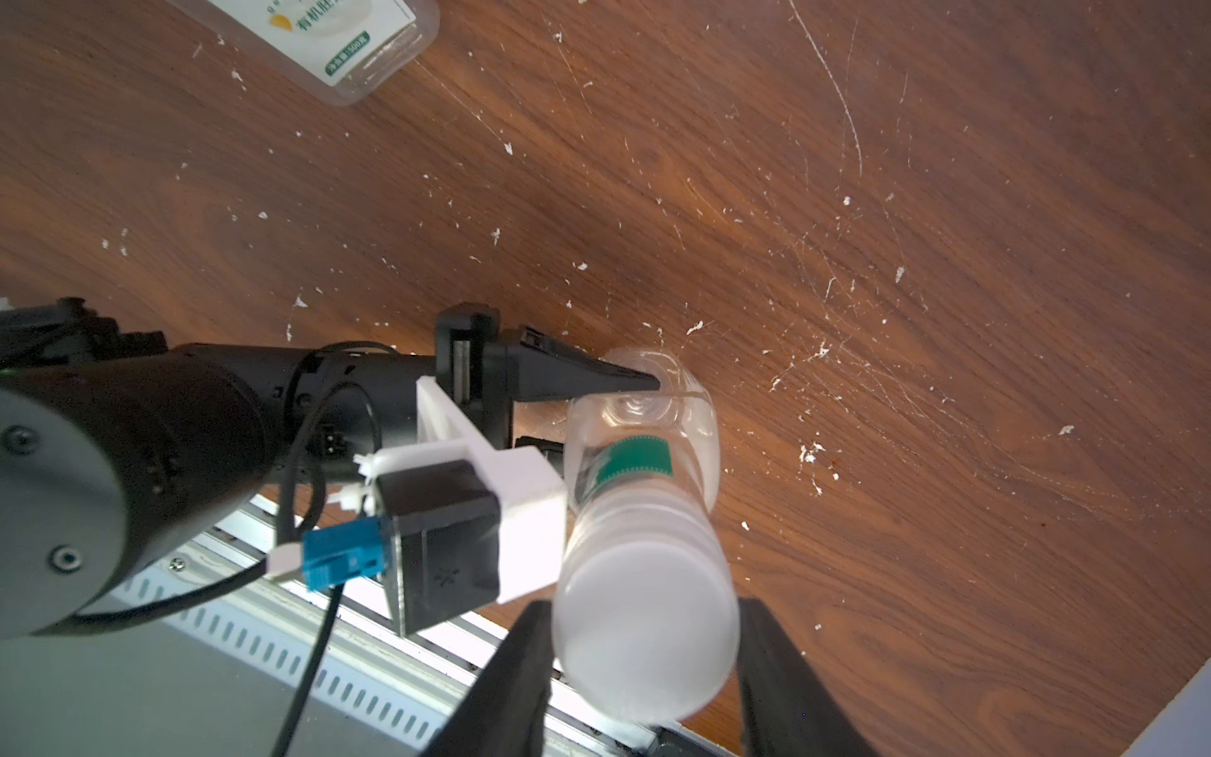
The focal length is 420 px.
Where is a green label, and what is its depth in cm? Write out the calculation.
Position in the image: (359, 43)
Edges: (325, 72), (368, 35)
Apparent span = sqrt((368 - 325)^2 + (72 - 35)^2) = 57 px
Actual span ≈ 3.0 cm
Distance = focal length * actual span / apparent span = 420 * 3.0 / 57 = 22.1 cm
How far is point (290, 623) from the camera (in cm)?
31.3
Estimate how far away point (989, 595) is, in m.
0.329
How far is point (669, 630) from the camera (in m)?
0.085
